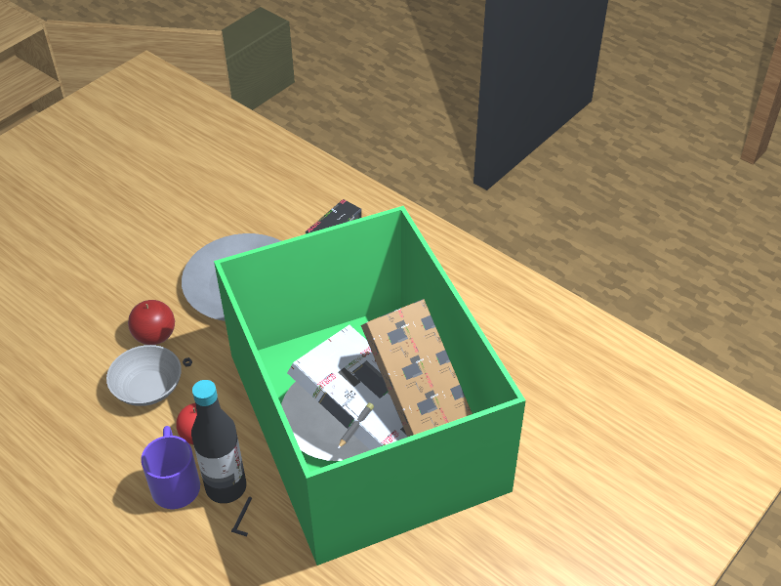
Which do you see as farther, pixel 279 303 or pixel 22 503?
pixel 279 303

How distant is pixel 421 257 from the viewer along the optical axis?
1576 millimetres

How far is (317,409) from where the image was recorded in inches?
63.48

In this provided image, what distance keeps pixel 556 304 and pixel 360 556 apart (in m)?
0.56

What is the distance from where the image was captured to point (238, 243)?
1.84 m

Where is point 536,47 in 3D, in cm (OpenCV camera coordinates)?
(40.4, -67.9, 291.3)

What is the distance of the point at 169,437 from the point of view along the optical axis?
1.49 metres

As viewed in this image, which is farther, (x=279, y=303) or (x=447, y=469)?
(x=279, y=303)

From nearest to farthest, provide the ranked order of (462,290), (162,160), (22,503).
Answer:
(22,503)
(462,290)
(162,160)

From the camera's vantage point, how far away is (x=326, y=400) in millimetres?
1501

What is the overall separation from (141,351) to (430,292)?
0.47 m

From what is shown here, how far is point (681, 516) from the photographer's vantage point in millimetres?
1491

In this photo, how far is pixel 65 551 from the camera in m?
1.46

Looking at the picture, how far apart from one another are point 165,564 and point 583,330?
751mm

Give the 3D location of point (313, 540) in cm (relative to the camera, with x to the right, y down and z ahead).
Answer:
(-10.1, 32.7, 139.4)

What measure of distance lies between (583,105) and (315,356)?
2084 mm

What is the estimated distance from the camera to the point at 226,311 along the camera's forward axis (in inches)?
61.99

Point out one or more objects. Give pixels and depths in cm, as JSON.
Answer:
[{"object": "bottle", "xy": [217, 446], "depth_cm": 140.8}, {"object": "box", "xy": [416, 368], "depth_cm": 147.5}]
